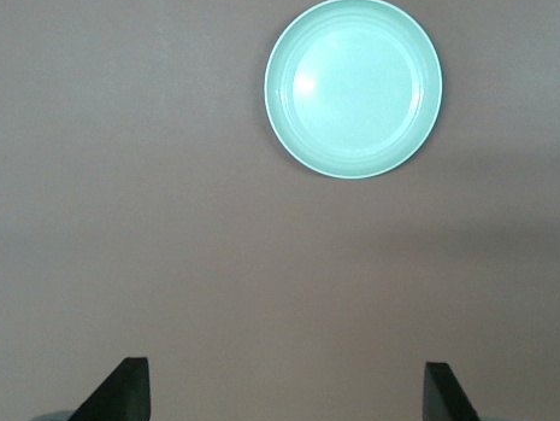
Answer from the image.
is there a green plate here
yes

